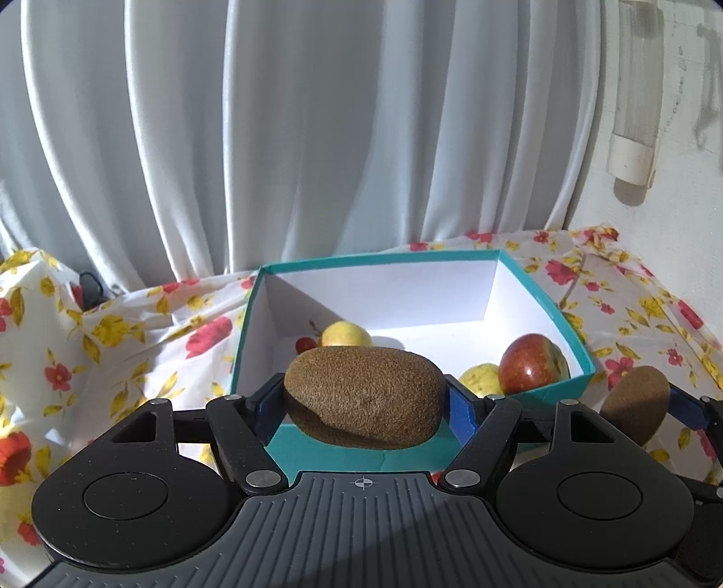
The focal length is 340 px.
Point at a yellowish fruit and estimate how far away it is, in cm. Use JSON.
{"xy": [340, 334], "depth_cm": 34.8}
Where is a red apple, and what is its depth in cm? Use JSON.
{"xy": [533, 362], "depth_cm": 24.2}
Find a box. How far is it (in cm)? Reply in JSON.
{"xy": [455, 309], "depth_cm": 42.7}
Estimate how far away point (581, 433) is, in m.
0.076
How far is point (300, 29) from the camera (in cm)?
34.0
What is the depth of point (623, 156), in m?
0.423
